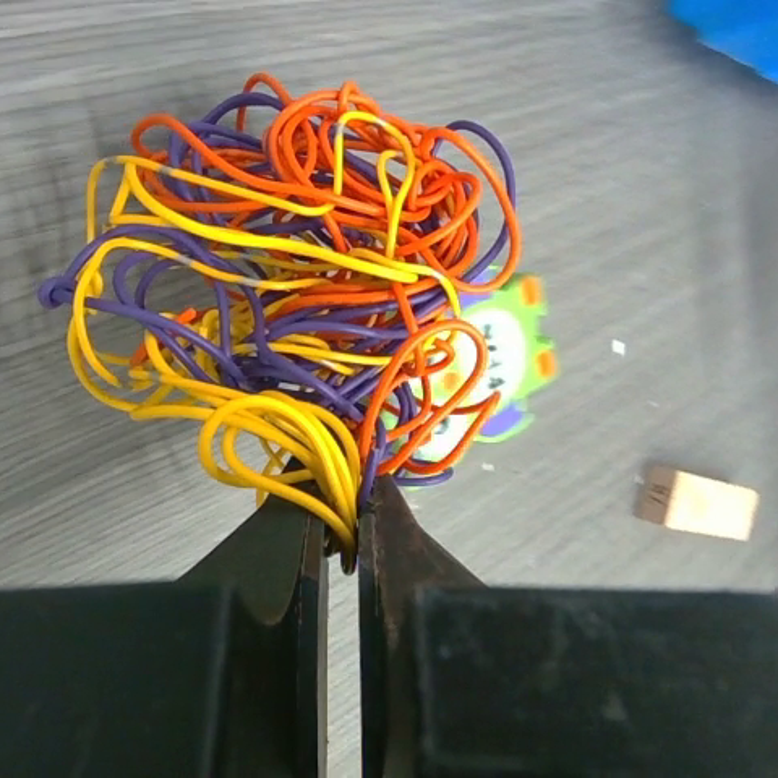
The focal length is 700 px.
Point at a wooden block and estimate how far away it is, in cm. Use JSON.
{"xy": [691, 503], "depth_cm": 30.1}
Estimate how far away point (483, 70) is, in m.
0.218
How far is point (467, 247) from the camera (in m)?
0.142
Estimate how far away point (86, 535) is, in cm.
16.8
